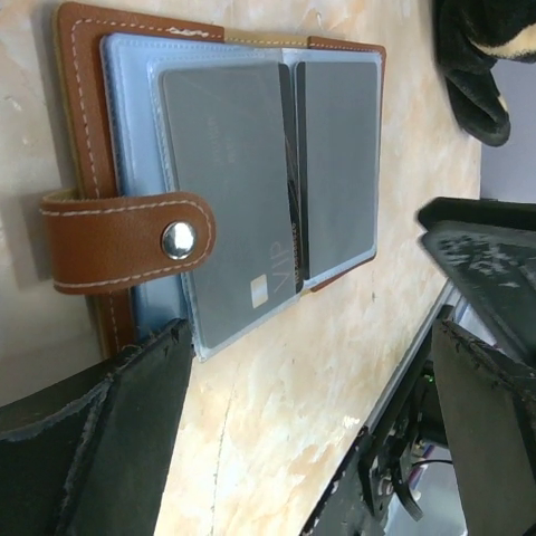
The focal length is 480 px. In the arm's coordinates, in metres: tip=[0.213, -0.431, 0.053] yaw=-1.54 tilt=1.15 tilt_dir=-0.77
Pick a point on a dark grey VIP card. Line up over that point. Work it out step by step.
Dark grey VIP card: at (220, 99)
Where the gripper would land: (235, 316)
Error right in the picture ≈ -0.009 m
Error up in the picture ≈ 0.069 m
Picture right, in the arm's axes = (cos(yaw), sin(yaw)) = (cos(-1.54), sin(-1.54)) = (0.031, -1.000)
Picture up, in the arm's axes = (-sin(yaw), cos(yaw)) = (1.000, 0.031)
Move = error right * picture right + error up * picture up = -0.009 * (0.031, -1.000) + 0.069 * (1.000, 0.031) = (0.069, 0.011) m
Target = tip + move = (0.213, -0.431) + (0.069, 0.011) = (0.282, -0.420) m
Length of the move = sqrt(0.069^2 + 0.011^2) = 0.070 m
Lined up before the move (within 0.02 m)? 0.070 >= 0.02, so no
